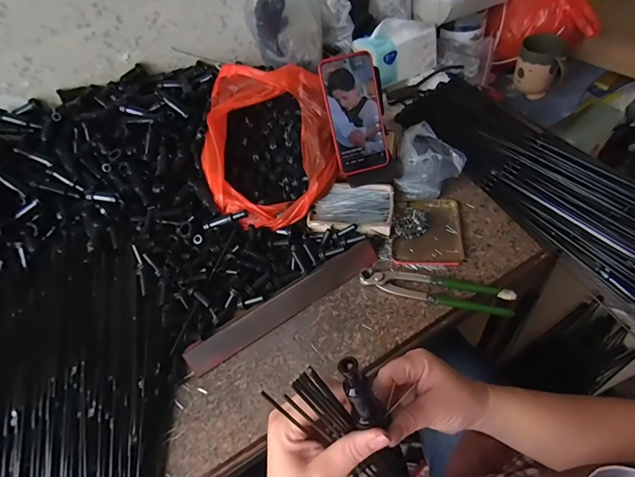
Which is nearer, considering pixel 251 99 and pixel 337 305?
pixel 337 305

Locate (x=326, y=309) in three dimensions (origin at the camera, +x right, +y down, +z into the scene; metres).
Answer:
(0.013, 0.097, 0.512)

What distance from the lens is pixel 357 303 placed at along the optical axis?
506 millimetres

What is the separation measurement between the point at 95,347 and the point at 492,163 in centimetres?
61.2

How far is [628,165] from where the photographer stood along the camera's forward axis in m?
1.079

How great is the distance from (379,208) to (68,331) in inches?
17.71

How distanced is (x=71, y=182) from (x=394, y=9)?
69.1 centimetres

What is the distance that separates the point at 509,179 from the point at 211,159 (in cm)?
45.6

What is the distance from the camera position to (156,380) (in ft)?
1.528

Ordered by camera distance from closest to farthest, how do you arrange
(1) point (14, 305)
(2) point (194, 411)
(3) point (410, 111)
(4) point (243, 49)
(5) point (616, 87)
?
(2) point (194, 411)
(1) point (14, 305)
(3) point (410, 111)
(4) point (243, 49)
(5) point (616, 87)

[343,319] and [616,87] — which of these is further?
[616,87]

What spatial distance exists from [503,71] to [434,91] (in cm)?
27.6

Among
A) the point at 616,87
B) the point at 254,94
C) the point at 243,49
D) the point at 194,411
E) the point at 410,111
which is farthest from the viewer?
the point at 616,87

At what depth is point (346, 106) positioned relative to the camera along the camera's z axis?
1.762ft

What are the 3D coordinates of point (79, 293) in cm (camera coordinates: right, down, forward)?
(-31.8, 7.4, 52.0)

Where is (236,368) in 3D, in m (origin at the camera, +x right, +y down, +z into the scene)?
(-0.102, 0.166, 0.482)

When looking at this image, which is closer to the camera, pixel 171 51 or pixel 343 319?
pixel 343 319

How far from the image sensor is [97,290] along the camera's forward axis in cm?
52.5

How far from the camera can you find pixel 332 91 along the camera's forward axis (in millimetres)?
530

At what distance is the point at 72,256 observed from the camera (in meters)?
0.552

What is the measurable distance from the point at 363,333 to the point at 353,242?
13.3 centimetres

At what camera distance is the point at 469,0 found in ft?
2.376

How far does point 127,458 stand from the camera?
415 mm
